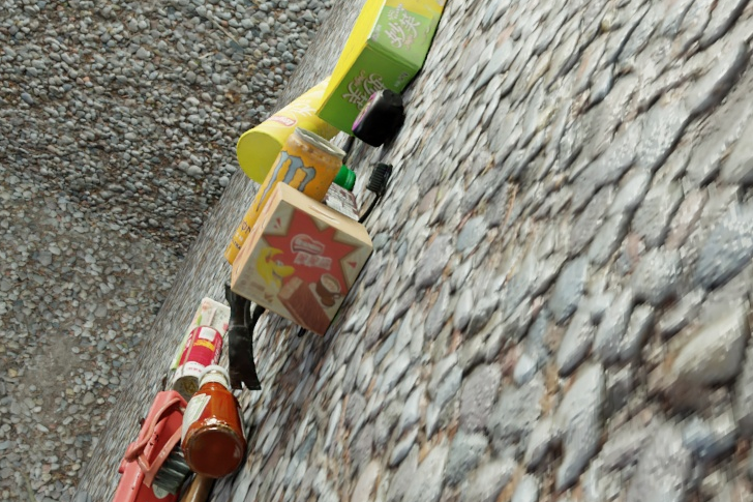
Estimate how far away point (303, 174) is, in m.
0.878
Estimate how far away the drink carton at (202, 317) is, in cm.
145.3
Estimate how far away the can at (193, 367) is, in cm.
134.5
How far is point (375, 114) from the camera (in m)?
0.970
